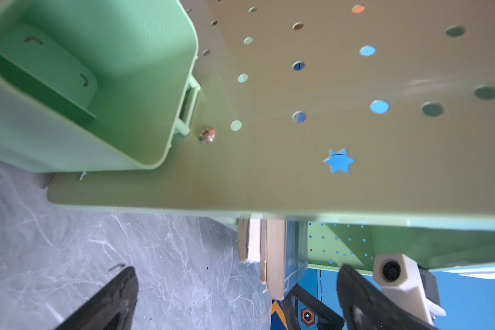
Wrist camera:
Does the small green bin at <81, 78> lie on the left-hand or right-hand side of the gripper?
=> The answer is left.
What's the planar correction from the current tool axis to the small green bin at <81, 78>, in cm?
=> Go 12.1 cm left and 7.1 cm up.
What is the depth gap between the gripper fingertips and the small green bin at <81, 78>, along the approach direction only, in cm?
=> 10.3 cm or so.
